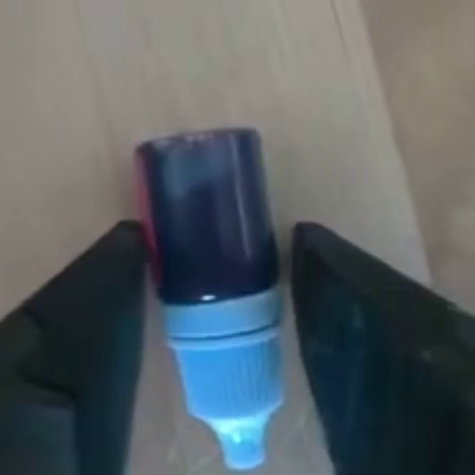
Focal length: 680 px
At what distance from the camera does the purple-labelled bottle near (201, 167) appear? 98 millimeters
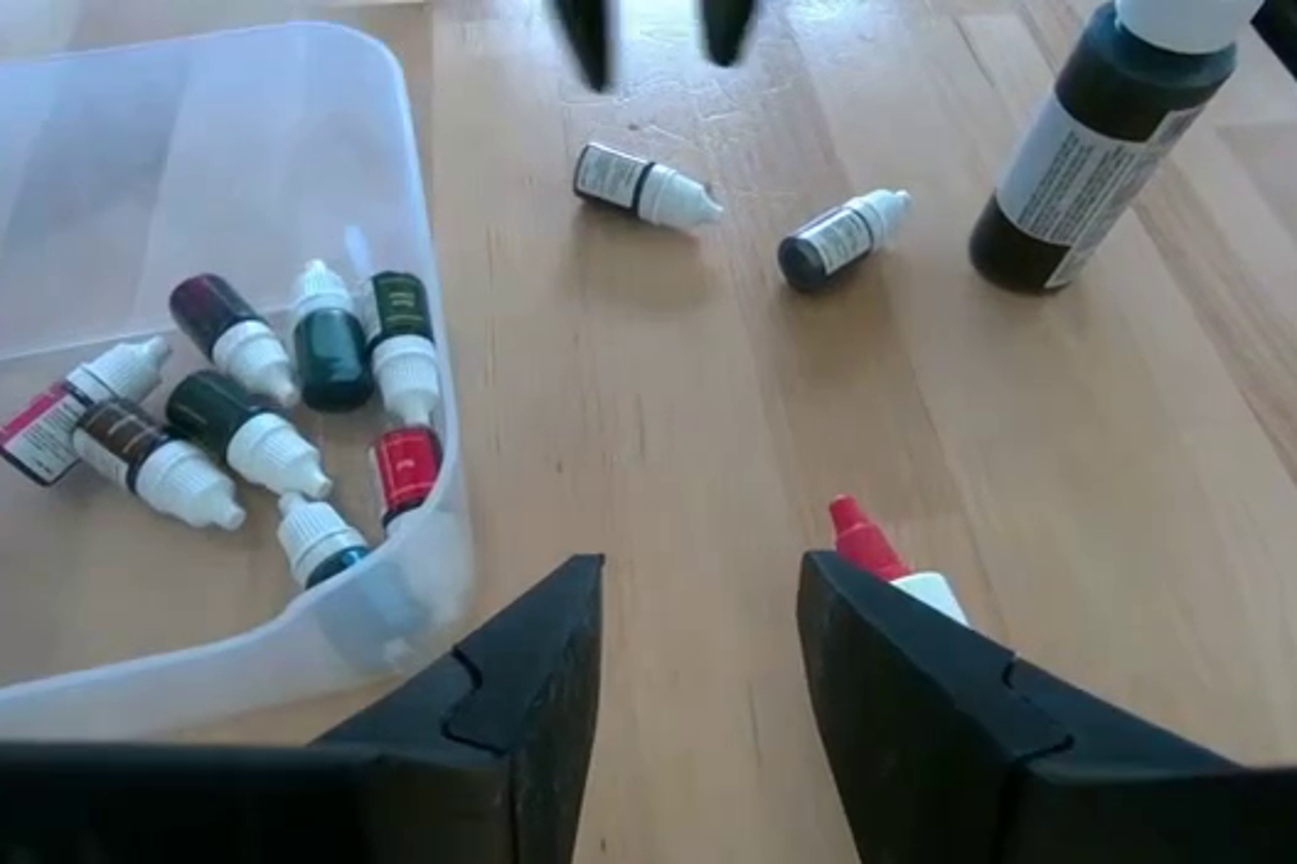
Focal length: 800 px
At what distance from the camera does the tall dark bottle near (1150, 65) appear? 184 millimeters
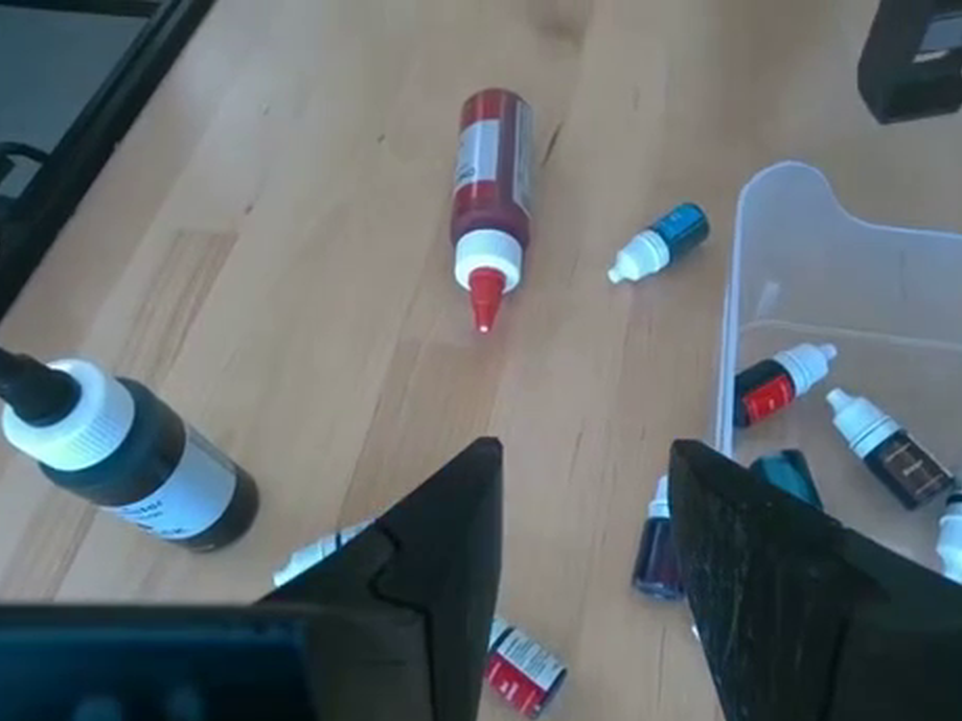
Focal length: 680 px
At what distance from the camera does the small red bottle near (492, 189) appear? 284 millimeters
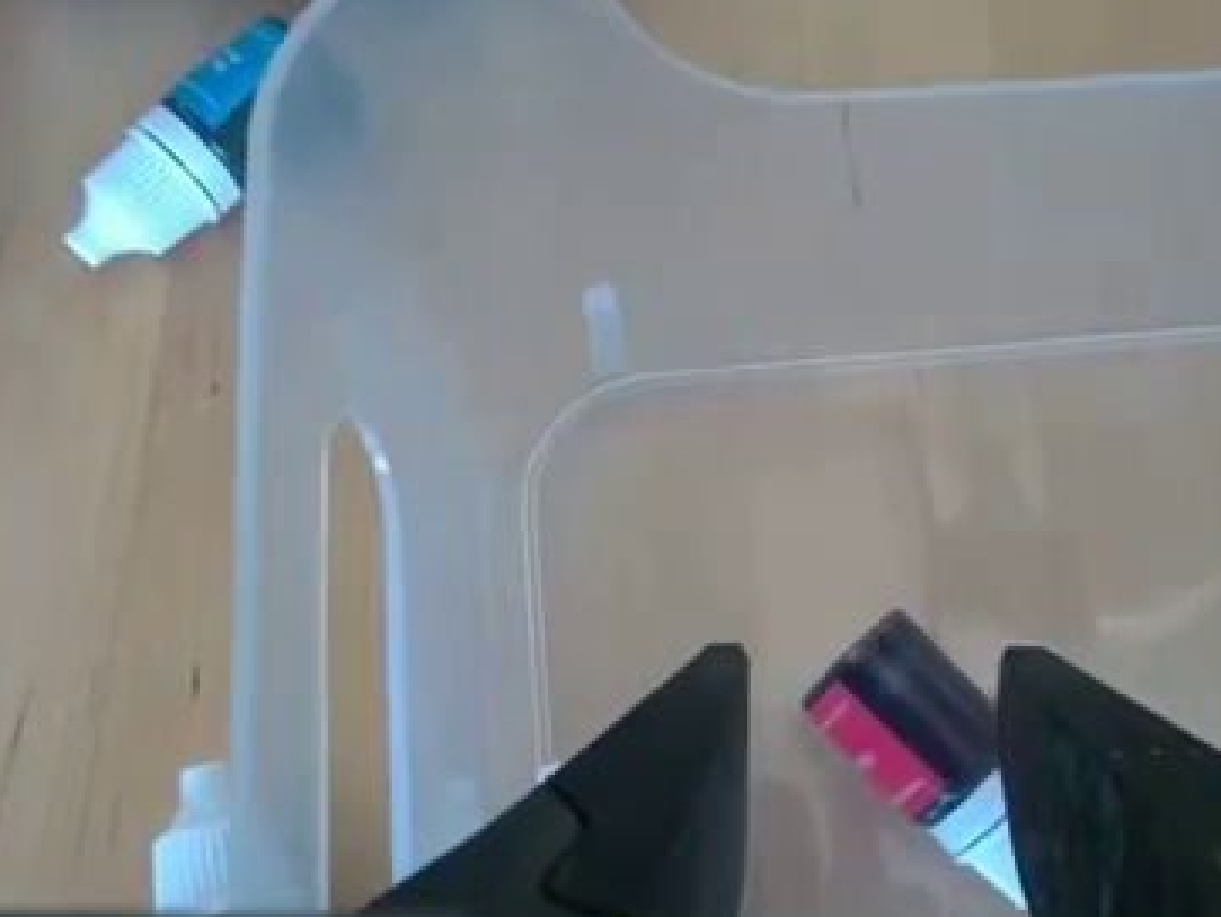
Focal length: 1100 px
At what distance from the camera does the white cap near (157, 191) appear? 166 millimeters
